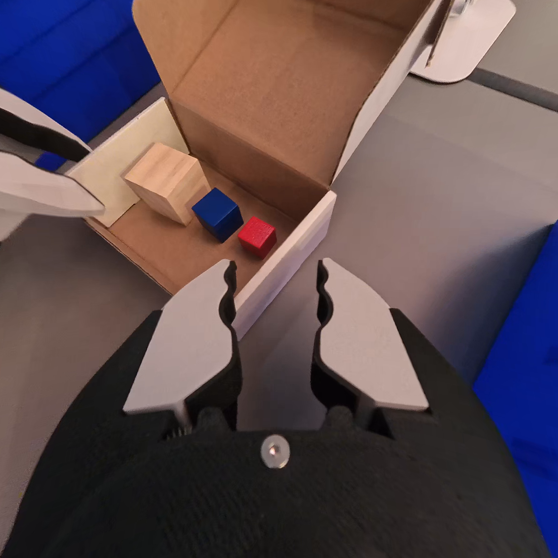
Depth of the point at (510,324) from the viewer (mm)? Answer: About 161 millimeters from the camera.
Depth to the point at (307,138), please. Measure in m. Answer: About 0.157 meters from the camera.
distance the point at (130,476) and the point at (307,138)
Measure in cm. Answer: roughly 17.3 centimeters
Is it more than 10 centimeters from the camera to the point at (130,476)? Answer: no
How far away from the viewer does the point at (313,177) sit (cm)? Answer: Estimated at 15.2 centimeters.
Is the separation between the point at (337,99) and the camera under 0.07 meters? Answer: no
